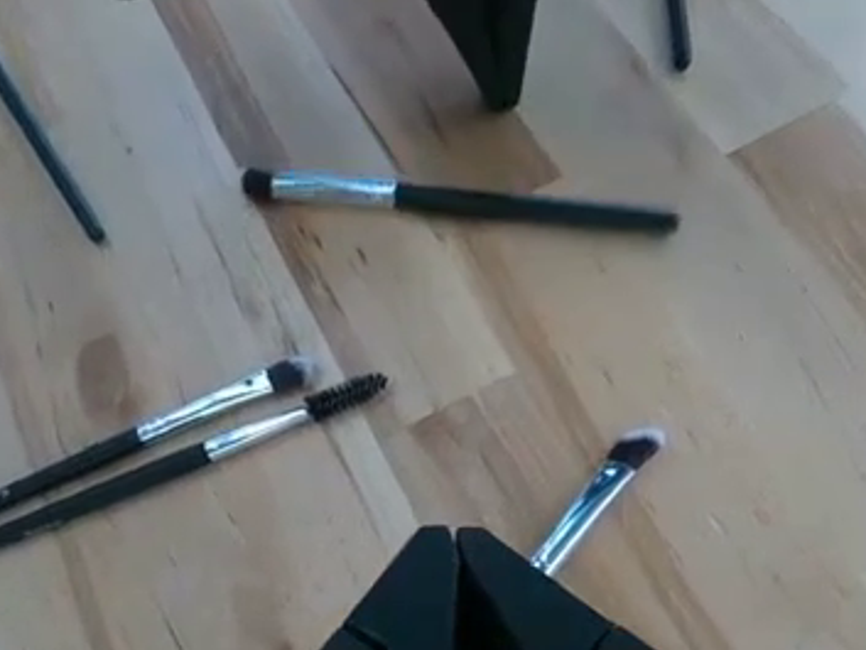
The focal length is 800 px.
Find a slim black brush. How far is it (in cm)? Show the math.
Location: (266, 185)
Opposite edges: (243, 182), (678, 221)
Size in pixels = sqrt((678 - 243)^2 + (221 - 182)^2) = 437 px
Physical size ≈ 13.5 cm
Depth = focal length * physical size / size in pixels = 800 * 13.5 / 437 = 24.7 cm
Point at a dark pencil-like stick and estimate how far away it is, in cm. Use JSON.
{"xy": [354, 393], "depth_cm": 22.6}
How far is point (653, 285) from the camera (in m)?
0.226
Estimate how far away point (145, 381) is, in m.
0.240
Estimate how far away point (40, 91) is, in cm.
28.9
